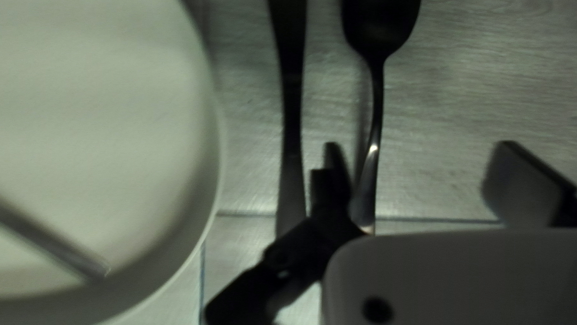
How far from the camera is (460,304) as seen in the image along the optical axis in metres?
0.067

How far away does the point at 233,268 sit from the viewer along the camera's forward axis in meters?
0.207

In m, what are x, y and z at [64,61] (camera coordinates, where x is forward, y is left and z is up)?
(0.151, 0.104, 0.047)

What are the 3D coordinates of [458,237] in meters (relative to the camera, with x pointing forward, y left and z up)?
(0.083, -0.044, -0.020)

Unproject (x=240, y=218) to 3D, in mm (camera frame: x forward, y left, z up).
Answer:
(196, 27, -35)

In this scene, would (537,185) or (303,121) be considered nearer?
(537,185)

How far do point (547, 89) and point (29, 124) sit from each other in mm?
287

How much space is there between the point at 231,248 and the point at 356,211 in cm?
8.1

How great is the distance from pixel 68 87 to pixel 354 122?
148 millimetres

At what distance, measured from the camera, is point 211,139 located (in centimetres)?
16.5

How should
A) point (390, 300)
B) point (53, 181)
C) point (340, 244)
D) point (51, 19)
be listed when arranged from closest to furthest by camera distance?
point (390, 300) → point (340, 244) → point (51, 19) → point (53, 181)

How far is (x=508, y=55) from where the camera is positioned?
0.183 metres

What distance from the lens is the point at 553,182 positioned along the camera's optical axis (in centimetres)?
12.0

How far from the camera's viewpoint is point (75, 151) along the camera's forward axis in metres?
0.167

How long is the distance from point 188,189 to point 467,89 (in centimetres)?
16.9

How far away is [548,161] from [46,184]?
0.300 m

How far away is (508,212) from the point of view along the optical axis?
140 millimetres

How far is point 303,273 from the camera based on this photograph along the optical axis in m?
0.105

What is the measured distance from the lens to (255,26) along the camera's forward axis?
0.536 feet

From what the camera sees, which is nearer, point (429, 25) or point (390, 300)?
point (390, 300)

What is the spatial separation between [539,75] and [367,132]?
10.8 centimetres

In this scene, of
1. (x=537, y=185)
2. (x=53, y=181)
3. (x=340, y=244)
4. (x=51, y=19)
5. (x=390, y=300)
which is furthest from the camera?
(x=53, y=181)

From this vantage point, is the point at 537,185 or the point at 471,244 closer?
the point at 471,244
